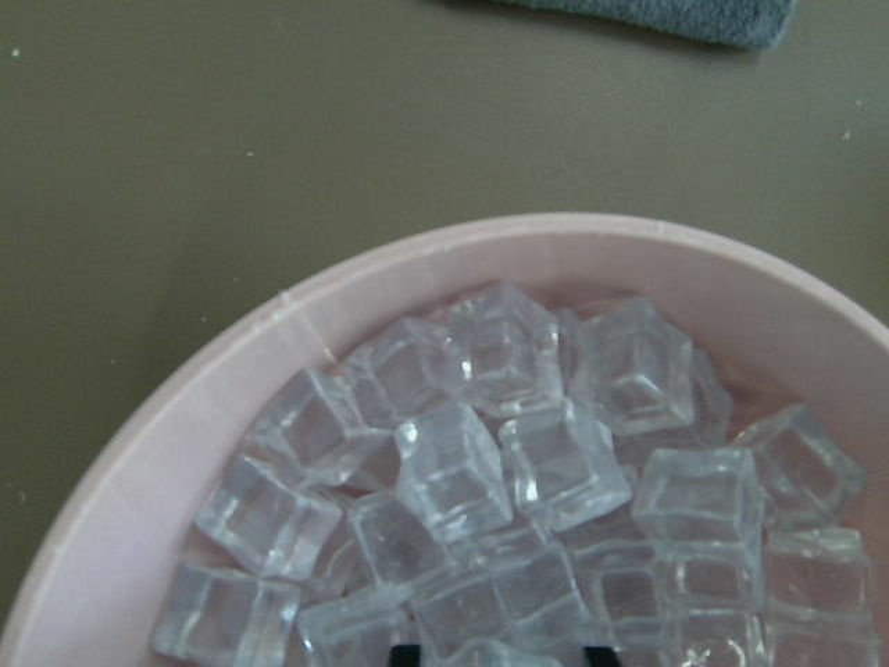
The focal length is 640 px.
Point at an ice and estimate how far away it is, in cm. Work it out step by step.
Position in the image: (447, 471)
Edge pixels: (430, 411), (465, 537)
Size in pixels = sqrt((465 - 430)**2 + (537 - 411)**2) = 131 px
Physical size ~ 3.2 cm
Depth = focal length * physical size / size in pixels = 640 * 3.2 / 131 = 15.6 cm
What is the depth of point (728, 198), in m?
0.227
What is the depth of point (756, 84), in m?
0.229
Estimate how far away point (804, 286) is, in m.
0.121
